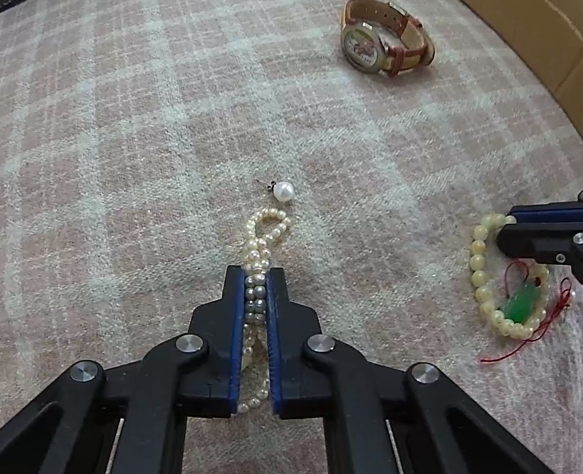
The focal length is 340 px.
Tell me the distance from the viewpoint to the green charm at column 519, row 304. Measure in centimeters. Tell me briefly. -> 14.2 cm or so.
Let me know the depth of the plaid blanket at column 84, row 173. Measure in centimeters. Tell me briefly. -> Roughly 14.0 cm.
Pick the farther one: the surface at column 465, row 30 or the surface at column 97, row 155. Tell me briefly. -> Probably the surface at column 465, row 30.
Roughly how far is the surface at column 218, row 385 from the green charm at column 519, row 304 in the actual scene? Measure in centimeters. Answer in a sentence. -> It comes to 15.0 cm.
